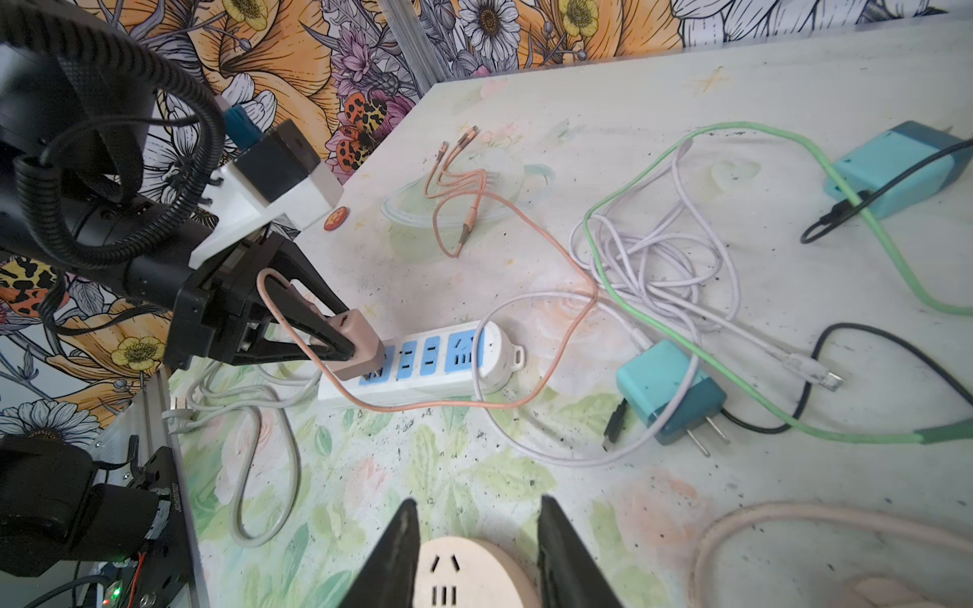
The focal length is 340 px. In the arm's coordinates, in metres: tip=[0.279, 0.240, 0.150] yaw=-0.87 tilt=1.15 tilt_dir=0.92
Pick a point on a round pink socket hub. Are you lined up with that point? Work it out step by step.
Round pink socket hub: at (462, 574)
Where the gripper would land if lowered vertically: (580, 552)
Gap right in the image ≈ -0.062 m
Gap up in the image ≈ -0.009 m
Image right, in the arm's axes = (cos(yaw), sin(yaw)) = (cos(-0.87), sin(-0.87)) = (0.645, -0.764)
Image up, in the arm's axes = (-sin(yaw), cos(yaw)) = (0.764, 0.645)
Move = gap right × image right + gap up × image up = -0.062 × (0.645, -0.764) + (-0.009) × (0.764, 0.645) = (-0.047, 0.042) m
New position = tip + move = (0.279, 0.240) + (-0.047, 0.042) = (0.232, 0.282) m
Length of the move = √((-0.047)² + 0.042²) = 0.063 m
Lined up (within 0.02 m)? 0.063 ≥ 0.02, so no
